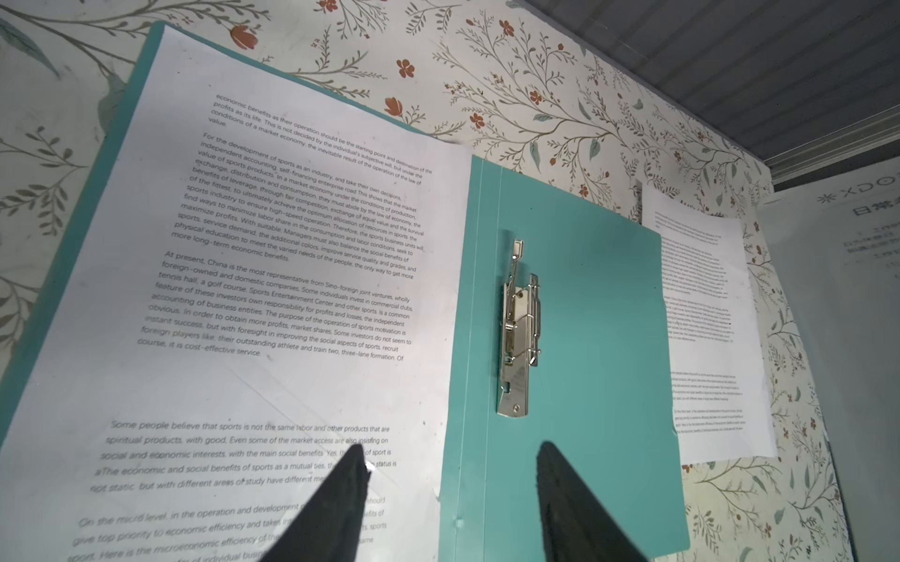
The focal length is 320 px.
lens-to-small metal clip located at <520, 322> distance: 0.255 meters
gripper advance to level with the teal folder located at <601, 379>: 0.166 meters
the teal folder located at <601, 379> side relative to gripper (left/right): Right
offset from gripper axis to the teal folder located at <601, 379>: 0.146 meters right; 0.124 meters down
